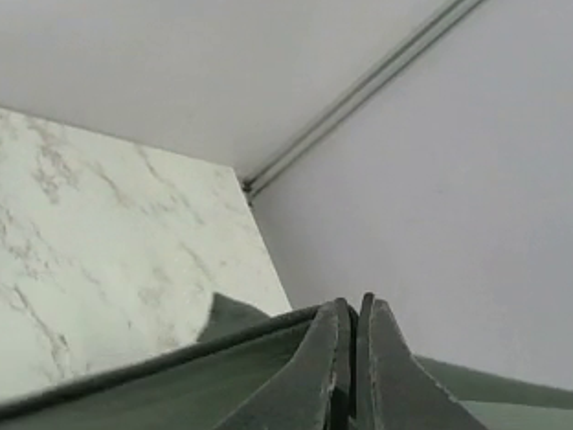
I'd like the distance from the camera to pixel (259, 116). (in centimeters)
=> Roughly 112.2cm from the viewpoint.
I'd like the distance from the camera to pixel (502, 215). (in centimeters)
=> Roughly 97.9cm from the viewpoint.
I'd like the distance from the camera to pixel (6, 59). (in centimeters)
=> Roughly 85.8cm from the viewpoint.
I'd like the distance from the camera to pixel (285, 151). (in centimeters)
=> Roughly 121.9cm from the viewpoint.
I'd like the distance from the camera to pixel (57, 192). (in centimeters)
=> Roughly 89.8cm from the viewpoint.
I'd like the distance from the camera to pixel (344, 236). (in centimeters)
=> Roughly 114.0cm from the viewpoint.
